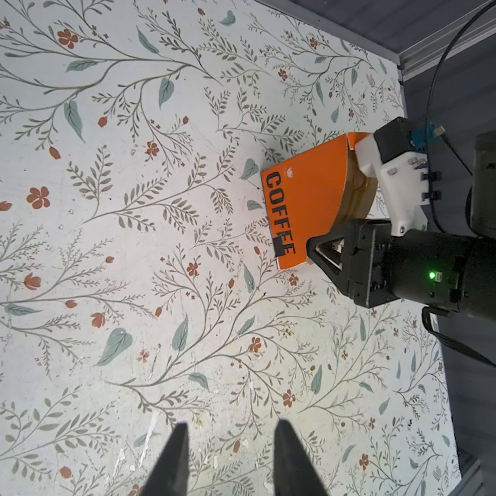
- Forward gap along the gripper's pointing direction between gripper tips and the orange filter box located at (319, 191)? Tell me briefly.
- Close to 26.9 centimetres.
- Which way is the orange filter box, left or right of the gripper jaws? Tell me briefly.
- From what I can see, right.
